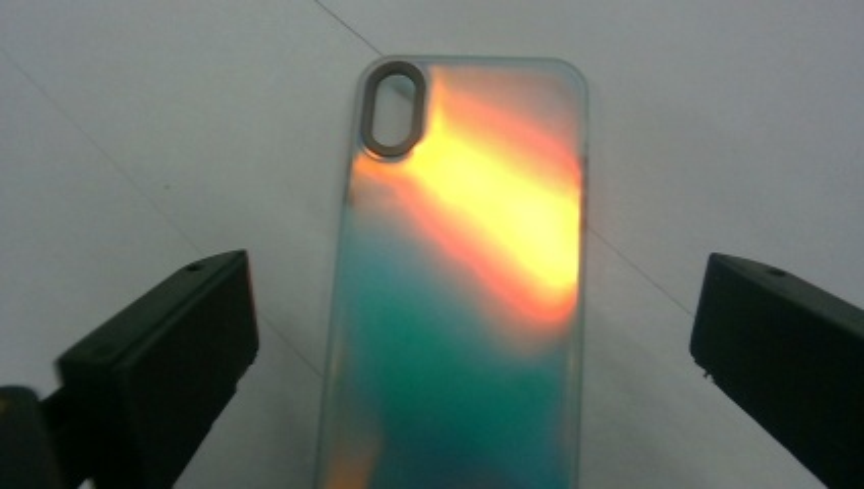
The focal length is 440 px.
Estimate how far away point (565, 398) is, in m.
0.134
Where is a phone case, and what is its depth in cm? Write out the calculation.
Pixel: (451, 406)
Edges: (338, 271), (582, 277)
Size in the image = sqrt((582 - 338)^2 + (277 - 271)^2) = 244 px
True size ≈ 7.8 cm
Distance = focal length * true size / size in the image = 440 * 7.8 / 244 = 14.1 cm
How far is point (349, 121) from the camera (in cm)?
15.2
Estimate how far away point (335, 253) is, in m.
0.146
